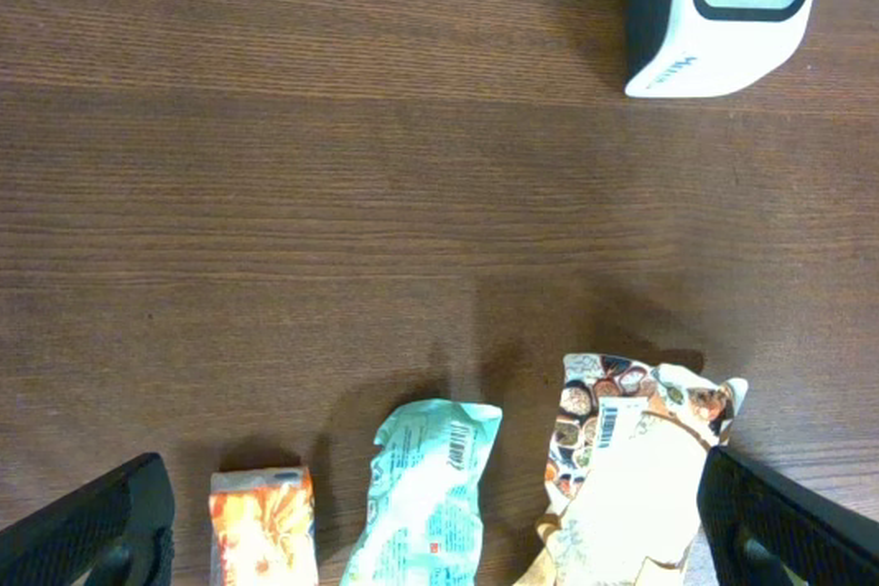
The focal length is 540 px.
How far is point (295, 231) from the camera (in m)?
0.302
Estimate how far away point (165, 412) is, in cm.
29.0
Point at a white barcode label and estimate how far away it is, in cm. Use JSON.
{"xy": [458, 430], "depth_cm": 29.0}
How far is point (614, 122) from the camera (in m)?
0.344
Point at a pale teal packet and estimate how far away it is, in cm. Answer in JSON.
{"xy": [417, 547], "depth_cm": 28.7}
